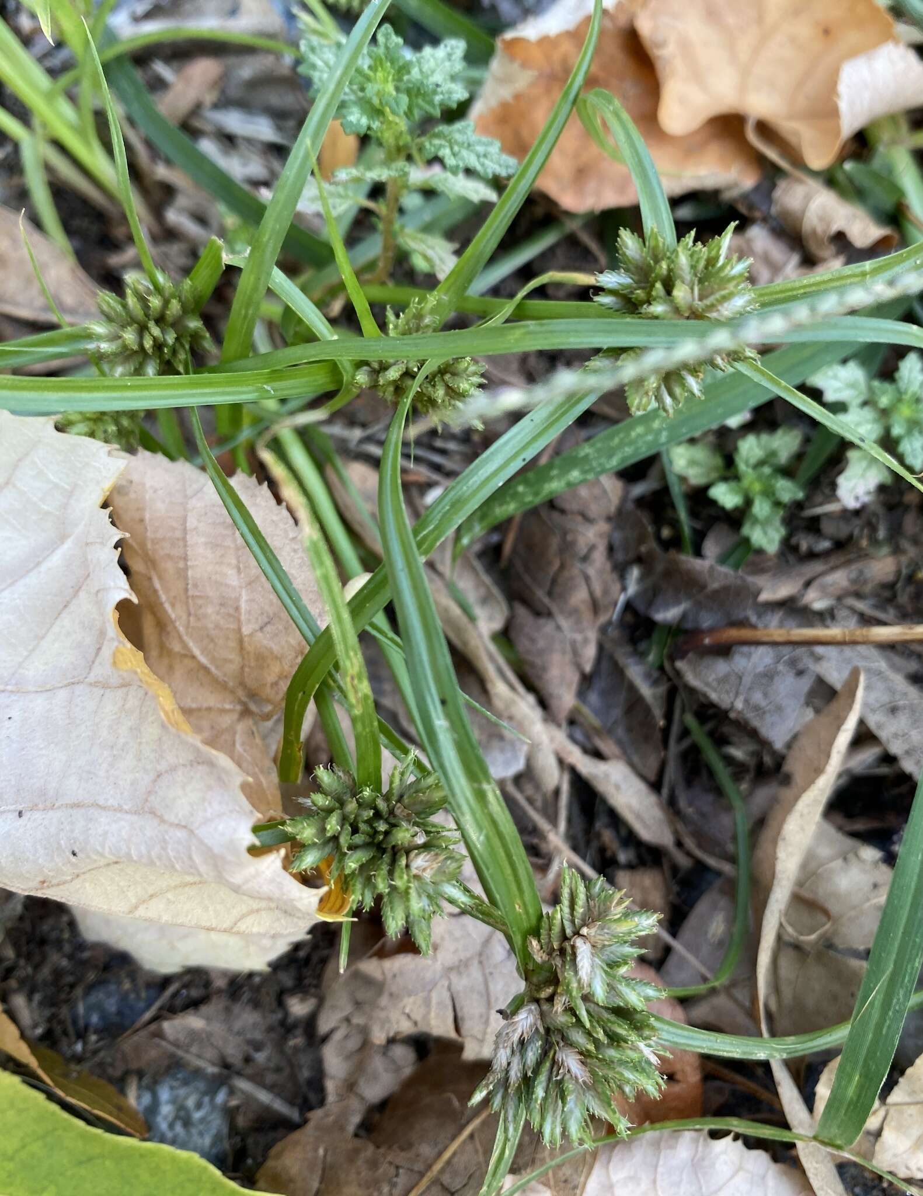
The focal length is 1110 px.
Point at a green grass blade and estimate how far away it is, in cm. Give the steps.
Position in the image: (450, 715)
Edges: (392, 419), (521, 964)
Apparent span = sqrt((521 - 392)^2 + (964 - 419)^2) = 560 px
True span: about 4.8 cm
Depth = focal length * true span / apparent span = 1110 * 4.8 / 560 = 9.5 cm
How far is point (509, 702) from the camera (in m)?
0.141
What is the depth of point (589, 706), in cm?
14.7
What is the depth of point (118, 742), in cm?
10.1
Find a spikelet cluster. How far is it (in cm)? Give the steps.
Position in the image: (577, 1020)
Edges: (550, 1144), (608, 884)
Apparent span = sqrt((608 - 550)^2 + (1144 - 884)^2) = 266 px
True span: about 2.4 cm
Depth = focal length * true span / apparent span = 1110 * 2.4 / 266 = 10.0 cm
